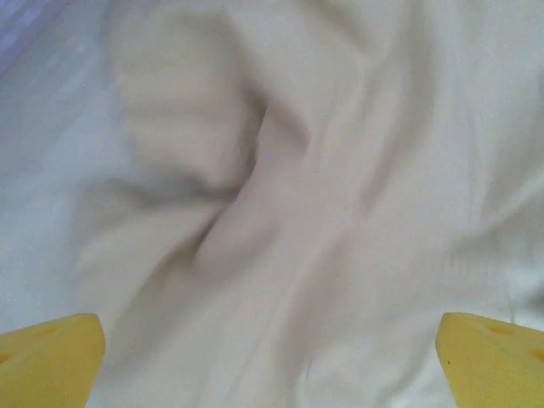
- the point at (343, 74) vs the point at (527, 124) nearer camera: point at (343, 74)
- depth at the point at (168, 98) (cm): 18.8
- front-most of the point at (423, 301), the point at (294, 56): point at (294, 56)
